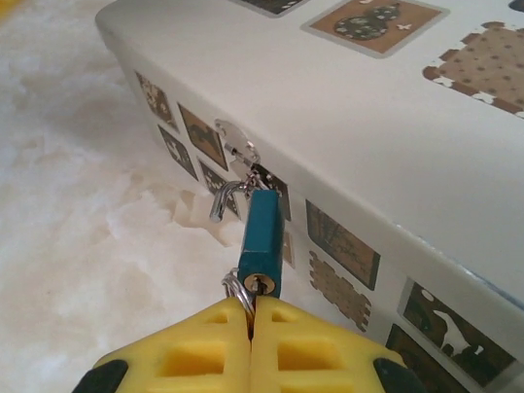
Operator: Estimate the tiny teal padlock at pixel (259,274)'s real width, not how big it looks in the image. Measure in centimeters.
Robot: 1.0 centimeters
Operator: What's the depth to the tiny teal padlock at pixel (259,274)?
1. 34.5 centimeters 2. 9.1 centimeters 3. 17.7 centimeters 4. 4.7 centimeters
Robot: 2
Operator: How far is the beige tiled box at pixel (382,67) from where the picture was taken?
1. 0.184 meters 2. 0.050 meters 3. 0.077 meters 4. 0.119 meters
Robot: 4
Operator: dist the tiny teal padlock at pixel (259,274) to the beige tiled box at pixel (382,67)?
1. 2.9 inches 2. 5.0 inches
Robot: 1
